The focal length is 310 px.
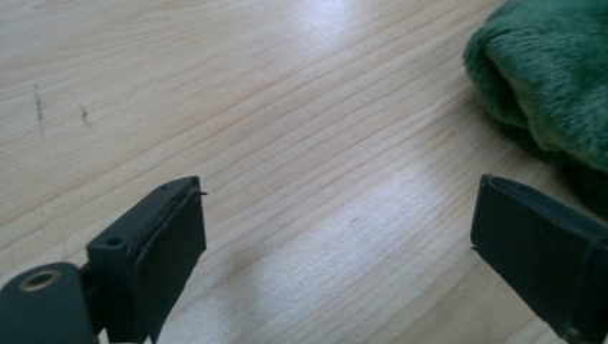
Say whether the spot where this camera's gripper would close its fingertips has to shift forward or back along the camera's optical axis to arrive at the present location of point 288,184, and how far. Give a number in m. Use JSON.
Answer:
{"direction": "forward", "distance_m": 0.021}

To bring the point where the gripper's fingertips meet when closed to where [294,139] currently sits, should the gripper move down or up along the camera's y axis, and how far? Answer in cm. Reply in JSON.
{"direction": "up", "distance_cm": 2.3}

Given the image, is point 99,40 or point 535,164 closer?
point 535,164

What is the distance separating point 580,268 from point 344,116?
106 mm

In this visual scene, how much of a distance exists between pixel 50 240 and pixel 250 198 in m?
0.084

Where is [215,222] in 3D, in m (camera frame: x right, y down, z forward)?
(-0.036, 0.021, 0.128)

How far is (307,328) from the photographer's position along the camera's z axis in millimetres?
107

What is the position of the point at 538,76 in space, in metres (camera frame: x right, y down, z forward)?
(0.086, -0.035, 0.114)

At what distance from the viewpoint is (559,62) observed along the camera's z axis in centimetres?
11.2

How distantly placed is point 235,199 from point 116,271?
75mm

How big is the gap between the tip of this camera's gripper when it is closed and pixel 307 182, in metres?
0.022

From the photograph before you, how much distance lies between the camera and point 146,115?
0.518ft

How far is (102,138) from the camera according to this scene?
152mm

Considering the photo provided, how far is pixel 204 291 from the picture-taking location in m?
0.115

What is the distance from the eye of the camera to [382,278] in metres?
0.113

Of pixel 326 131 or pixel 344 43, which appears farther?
pixel 344 43

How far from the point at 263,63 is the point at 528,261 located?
14.8 cm

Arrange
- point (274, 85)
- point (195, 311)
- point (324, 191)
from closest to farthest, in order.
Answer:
point (195, 311)
point (324, 191)
point (274, 85)

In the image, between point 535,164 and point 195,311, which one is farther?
point 535,164

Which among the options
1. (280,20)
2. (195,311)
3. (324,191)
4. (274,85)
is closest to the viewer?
(195,311)

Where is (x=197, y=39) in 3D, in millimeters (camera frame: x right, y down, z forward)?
(-64, -79, 185)

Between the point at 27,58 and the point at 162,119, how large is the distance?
0.108m

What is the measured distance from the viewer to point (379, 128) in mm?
146

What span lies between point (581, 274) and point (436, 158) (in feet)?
0.261

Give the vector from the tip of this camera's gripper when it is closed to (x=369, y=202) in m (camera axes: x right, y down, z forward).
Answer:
(0.017, 0.005, 0.015)

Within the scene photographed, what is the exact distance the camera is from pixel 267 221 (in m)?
0.127

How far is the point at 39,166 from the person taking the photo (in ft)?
0.479
